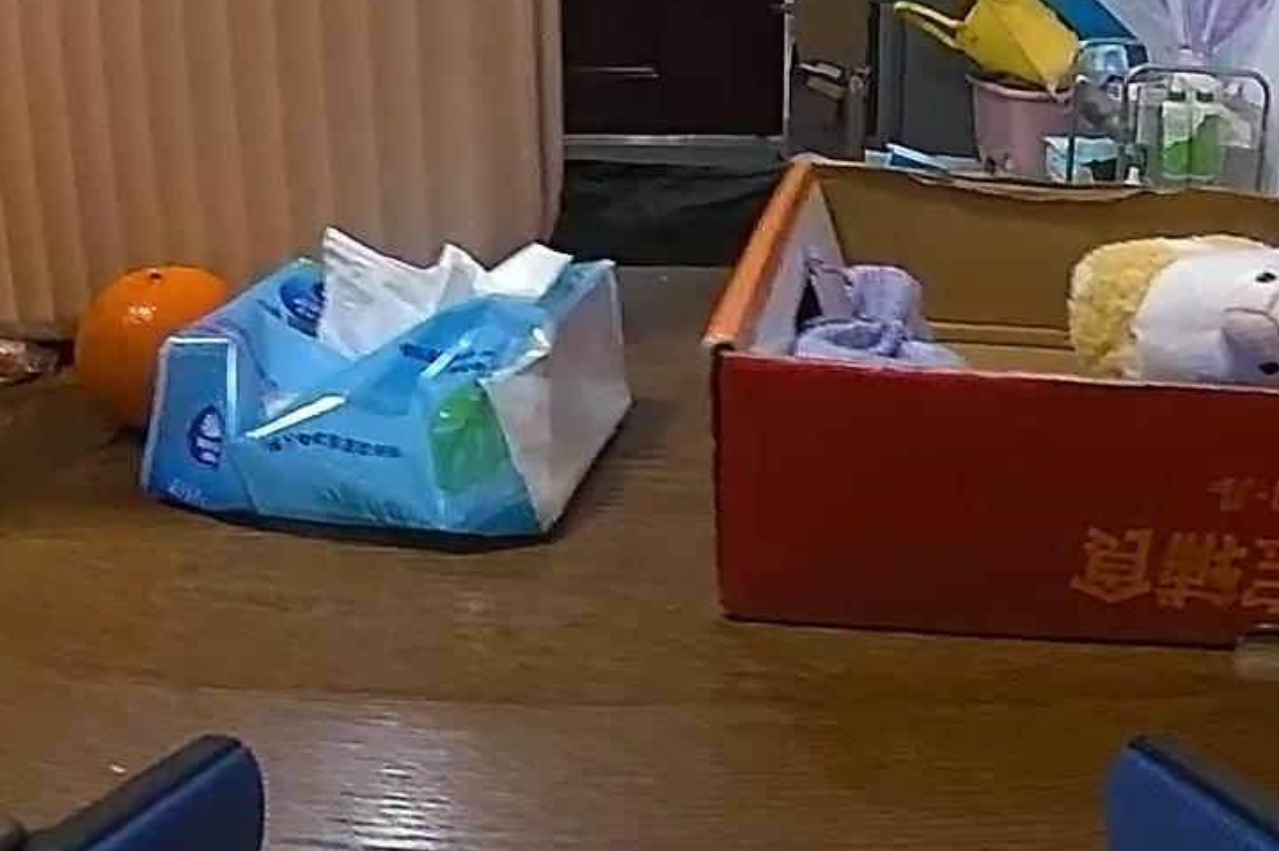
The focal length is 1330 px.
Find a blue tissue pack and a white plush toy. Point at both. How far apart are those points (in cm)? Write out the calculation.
Blue tissue pack: at (463, 426), depth ≈ 35.6 cm
White plush toy: at (1231, 314), depth ≈ 37.1 cm
Gap across the image ≈ 22.4 cm
Depth gap = 37.1 − 35.6 = 1.5 cm
Distance = √(gap across the image² + depth gap²) = √(22.4² + 1.5²) = 22.5 cm
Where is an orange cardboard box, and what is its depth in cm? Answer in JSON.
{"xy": [1015, 497], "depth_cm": 29.9}
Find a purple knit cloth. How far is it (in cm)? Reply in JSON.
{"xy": [868, 305], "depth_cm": 40.7}
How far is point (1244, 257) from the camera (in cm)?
38.5
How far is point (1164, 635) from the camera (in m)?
0.31
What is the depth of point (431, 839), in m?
0.25
